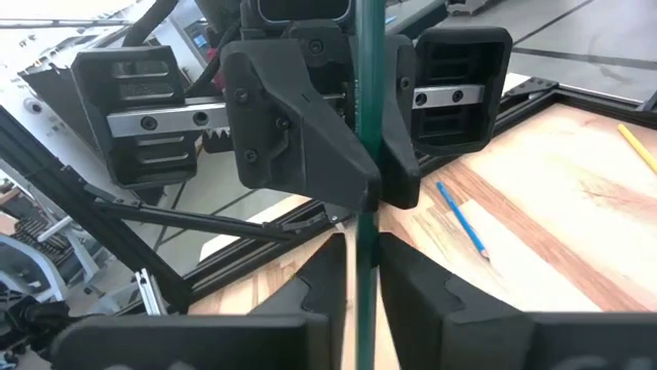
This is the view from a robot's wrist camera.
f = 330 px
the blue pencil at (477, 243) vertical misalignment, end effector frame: down 149 mm
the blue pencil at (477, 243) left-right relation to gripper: right
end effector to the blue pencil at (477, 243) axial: 258 mm
